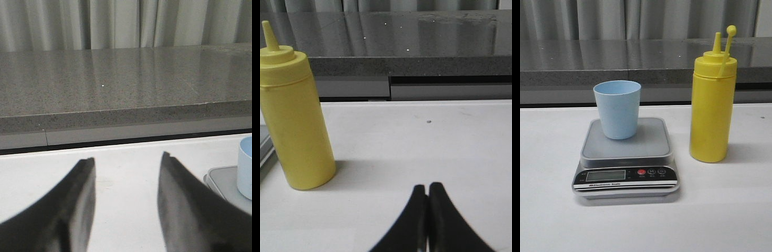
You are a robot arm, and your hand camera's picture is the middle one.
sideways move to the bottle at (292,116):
left by 5.9in
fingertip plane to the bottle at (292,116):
7.4in
